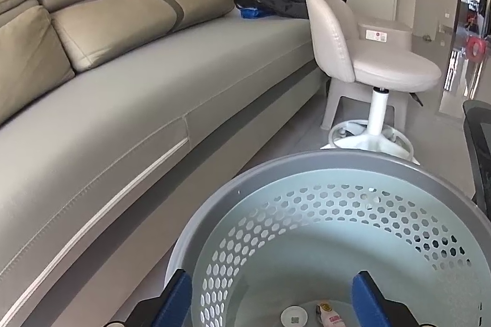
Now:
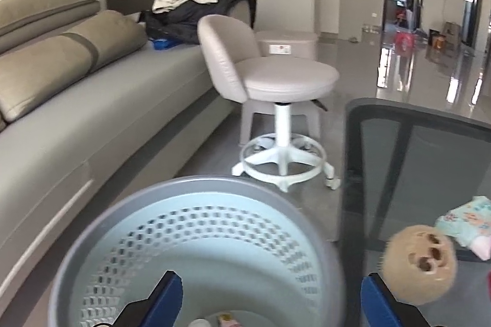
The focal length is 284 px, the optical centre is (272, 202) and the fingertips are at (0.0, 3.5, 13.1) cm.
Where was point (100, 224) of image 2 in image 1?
[233, 190]
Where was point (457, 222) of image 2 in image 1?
out of view
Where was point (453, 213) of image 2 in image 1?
out of view
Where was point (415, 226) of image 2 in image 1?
out of view
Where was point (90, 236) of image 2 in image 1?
[224, 201]
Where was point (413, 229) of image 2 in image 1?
out of view
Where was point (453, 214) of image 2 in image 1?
out of view
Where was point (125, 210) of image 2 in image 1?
[263, 177]
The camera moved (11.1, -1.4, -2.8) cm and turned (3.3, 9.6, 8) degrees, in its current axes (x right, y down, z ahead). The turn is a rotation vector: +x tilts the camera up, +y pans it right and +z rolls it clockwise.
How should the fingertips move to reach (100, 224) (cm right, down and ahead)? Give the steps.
Same point in image 1: (233, 190)
Lens distortion: too large to triangulate
Estimated depth ≈ 25.9 cm
Right of the camera ≈ -18.1 cm
Down from the camera ≈ 2.4 cm
From the fingertips = (right, down, depth) - fingertips = (-18.1, 2.4, 25.9) - (0.0, 3.5, 13.1) = (-18.1, -1.1, 12.8) cm
Would the fingertips close on that exact spot? no
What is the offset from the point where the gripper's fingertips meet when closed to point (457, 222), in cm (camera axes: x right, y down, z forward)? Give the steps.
Same point in image 1: out of view, so can't triangulate
Estimated depth ≈ 24.5 cm
Right of the camera ≈ 19.0 cm
Down from the camera ≈ 2.1 cm
From the fingertips = (right, down, depth) - fingertips = (19.0, 2.1, 24.5) - (0.0, 3.5, 13.1) = (19.0, -1.4, 11.4) cm
Would the fingertips close on that exact spot? no
